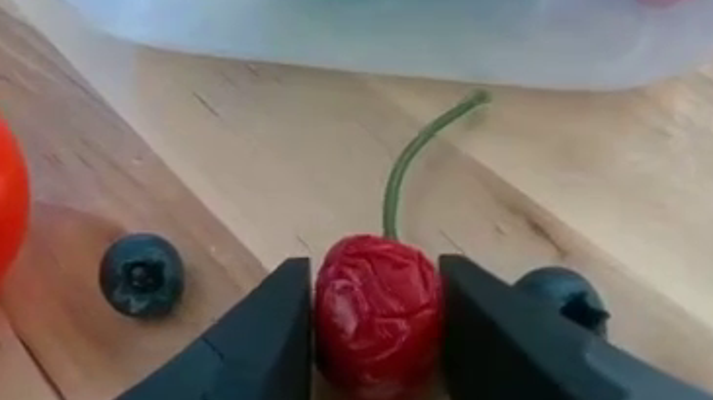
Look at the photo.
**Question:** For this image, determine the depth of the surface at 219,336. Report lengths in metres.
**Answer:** Somewhere near 0.08 m.

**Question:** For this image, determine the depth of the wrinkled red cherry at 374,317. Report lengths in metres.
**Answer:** Somewhere near 0.09 m.

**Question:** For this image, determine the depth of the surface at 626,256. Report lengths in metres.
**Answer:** Somewhere near 0.11 m.

